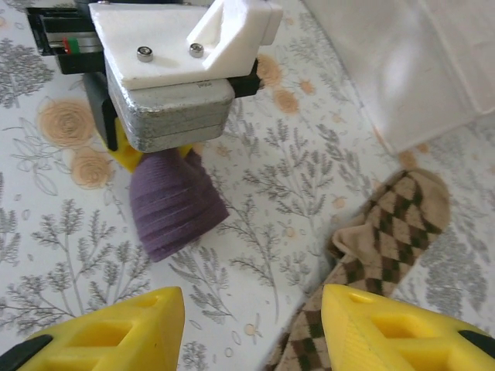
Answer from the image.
If x increases rightward in the image, is the image x of the brown-and-tan diamond-checked sock near (406, 214) minus the image x of the purple knit near (178, 205) negative or positive?
Answer:
positive
Pick the item nearer the photo's left edge: the brown-and-tan diamond-checked sock near (406, 214) or the purple knit near (178, 205)?
Answer:
the purple knit
Making a collage where they overlap and the real depth order is kept, which of the purple knit near (178, 205) or the brown-and-tan diamond-checked sock near (406, 214) goes in front?
Answer:
the purple knit
